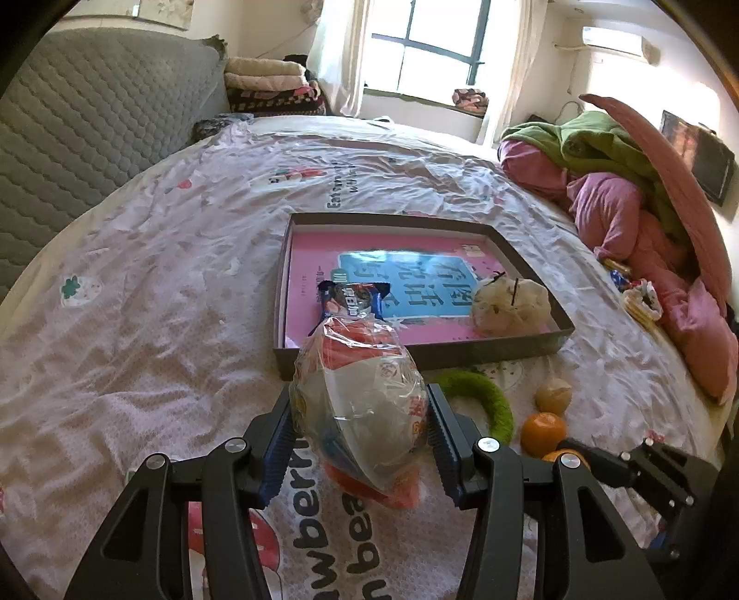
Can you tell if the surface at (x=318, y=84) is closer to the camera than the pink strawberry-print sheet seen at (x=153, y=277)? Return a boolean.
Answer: False
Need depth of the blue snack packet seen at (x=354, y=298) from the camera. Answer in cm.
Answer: 25.1cm.
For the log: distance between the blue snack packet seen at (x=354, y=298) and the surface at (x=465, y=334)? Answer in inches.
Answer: Approximately 4.5in.
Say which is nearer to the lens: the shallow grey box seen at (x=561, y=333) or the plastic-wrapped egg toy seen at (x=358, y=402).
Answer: The plastic-wrapped egg toy is nearer the lens.
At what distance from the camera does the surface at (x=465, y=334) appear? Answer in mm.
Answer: 268mm from the camera.
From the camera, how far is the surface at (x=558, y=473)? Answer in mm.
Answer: It's roughly 58mm from the lens.
